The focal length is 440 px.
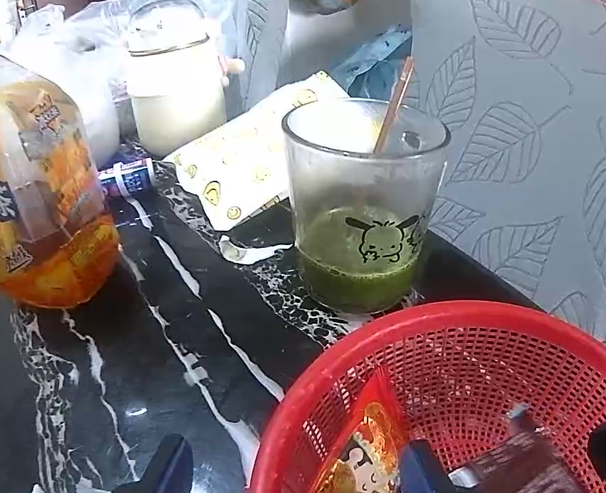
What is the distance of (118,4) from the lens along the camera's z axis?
0.612 meters

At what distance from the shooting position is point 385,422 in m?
0.159

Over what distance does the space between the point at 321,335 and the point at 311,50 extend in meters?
1.903

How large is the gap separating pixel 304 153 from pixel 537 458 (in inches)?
6.79

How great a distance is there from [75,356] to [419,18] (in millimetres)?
538

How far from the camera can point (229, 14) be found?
0.498 m

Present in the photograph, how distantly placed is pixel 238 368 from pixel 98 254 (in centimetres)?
12.6

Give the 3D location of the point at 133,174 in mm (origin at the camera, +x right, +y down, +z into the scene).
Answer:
(-150, -69, 372)

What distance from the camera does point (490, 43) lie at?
1.515 feet

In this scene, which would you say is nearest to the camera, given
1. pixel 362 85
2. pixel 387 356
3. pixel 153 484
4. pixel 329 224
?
pixel 153 484

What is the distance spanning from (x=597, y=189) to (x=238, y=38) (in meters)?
0.434

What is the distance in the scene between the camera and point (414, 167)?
194mm

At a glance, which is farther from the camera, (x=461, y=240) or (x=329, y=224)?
(x=461, y=240)

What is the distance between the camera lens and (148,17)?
14.23 inches

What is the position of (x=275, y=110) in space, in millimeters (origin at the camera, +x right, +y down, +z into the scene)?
(-23, -120, 370)

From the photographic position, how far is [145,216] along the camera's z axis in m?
0.357

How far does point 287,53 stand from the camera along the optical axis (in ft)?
6.097

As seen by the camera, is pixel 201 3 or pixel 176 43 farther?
pixel 201 3

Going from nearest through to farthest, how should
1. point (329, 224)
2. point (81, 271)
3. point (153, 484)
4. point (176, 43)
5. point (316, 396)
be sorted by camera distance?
point (153, 484), point (316, 396), point (329, 224), point (81, 271), point (176, 43)

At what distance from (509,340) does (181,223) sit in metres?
0.259

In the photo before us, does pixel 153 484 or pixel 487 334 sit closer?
pixel 153 484

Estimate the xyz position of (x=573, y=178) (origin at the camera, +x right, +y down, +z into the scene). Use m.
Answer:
(0.294, -0.088, 0.414)

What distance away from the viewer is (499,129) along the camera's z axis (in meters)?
0.471
